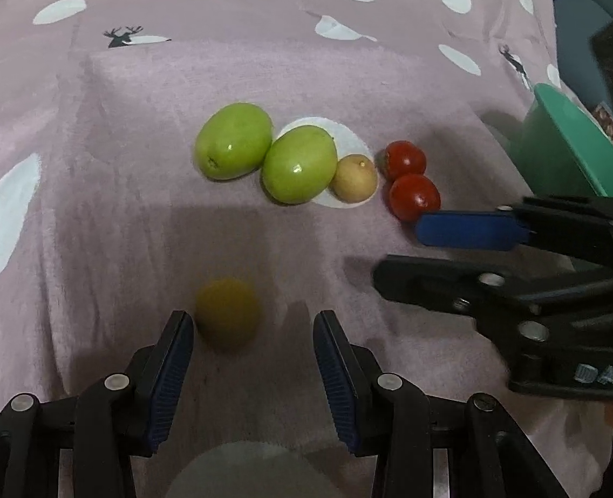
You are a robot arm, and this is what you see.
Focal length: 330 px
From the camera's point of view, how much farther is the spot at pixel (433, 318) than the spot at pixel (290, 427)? 4.2cm
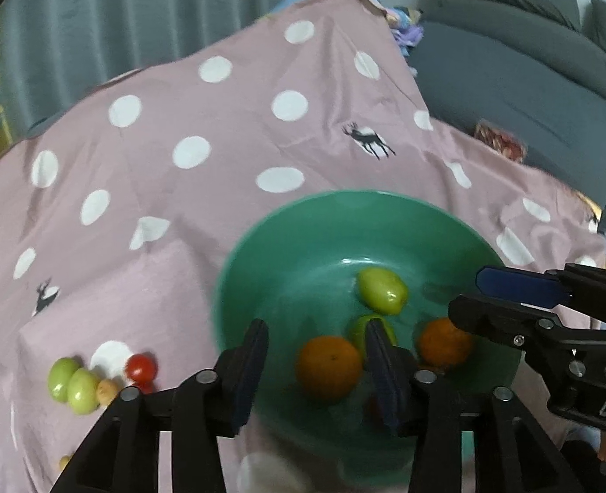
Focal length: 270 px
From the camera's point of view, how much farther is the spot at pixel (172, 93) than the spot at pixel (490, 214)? 8.3cm
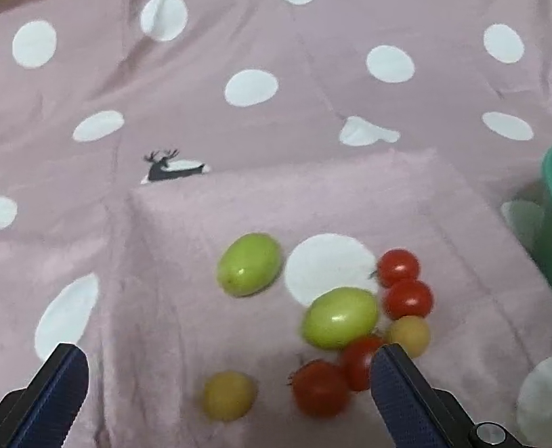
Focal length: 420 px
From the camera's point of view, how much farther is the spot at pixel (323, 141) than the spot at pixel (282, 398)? 20.2cm
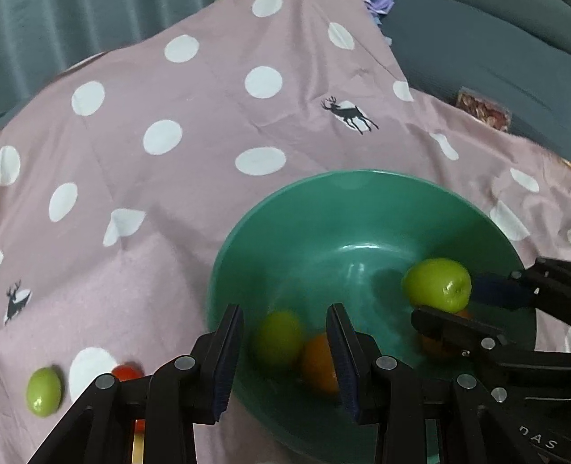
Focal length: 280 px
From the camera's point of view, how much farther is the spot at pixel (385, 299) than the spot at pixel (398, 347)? 3.0cm
